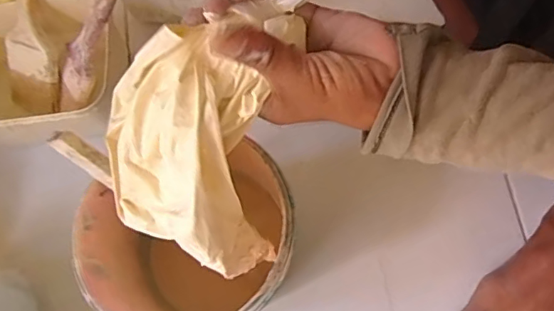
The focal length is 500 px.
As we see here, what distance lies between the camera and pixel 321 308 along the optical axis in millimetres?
520

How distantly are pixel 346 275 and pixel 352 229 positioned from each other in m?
0.05

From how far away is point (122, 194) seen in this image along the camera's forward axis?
36.4cm

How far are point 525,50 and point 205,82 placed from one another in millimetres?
193

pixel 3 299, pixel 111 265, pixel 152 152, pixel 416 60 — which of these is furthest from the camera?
pixel 3 299

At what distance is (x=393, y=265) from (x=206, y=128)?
312 mm

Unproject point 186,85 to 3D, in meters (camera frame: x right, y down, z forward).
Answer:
(-0.050, -0.040, 0.287)

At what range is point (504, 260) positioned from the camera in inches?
19.67

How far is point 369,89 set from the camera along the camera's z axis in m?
0.27

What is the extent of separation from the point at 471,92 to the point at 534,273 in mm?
269

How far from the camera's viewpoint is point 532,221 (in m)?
0.49

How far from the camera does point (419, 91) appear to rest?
272 millimetres

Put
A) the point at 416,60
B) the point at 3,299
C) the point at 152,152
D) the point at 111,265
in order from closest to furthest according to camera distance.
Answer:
1. the point at 416,60
2. the point at 152,152
3. the point at 111,265
4. the point at 3,299

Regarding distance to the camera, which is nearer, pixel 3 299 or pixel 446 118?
pixel 446 118

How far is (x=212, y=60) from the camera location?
289 mm

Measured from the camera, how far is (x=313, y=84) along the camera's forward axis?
0.27 meters

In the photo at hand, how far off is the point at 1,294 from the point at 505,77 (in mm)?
459

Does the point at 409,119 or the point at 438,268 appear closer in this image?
the point at 409,119

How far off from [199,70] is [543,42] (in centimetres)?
25.9

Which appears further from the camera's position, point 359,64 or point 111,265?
point 111,265

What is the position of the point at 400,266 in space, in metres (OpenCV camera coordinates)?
(0.131, 0.116, 0.523)

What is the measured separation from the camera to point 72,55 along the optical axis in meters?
0.56

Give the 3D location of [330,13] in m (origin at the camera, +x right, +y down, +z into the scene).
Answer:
(0.032, -0.084, 0.290)
